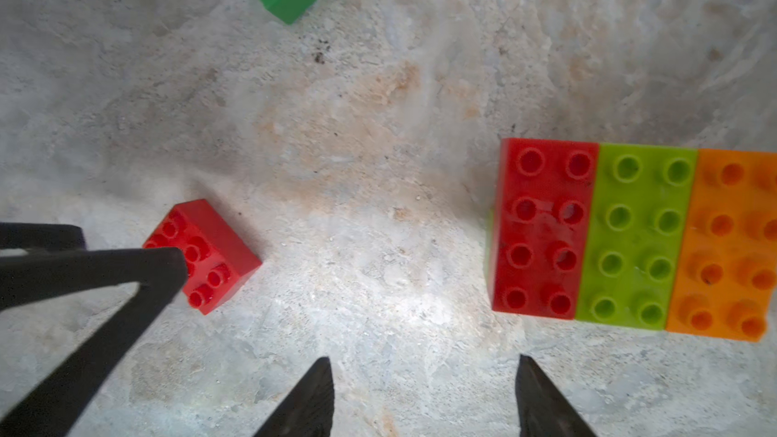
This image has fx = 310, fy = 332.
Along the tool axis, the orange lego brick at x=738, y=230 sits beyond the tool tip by 28 mm.
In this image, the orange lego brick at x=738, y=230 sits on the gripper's right.
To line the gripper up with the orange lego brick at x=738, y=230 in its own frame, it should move 108 mm to the right and 30 mm up.
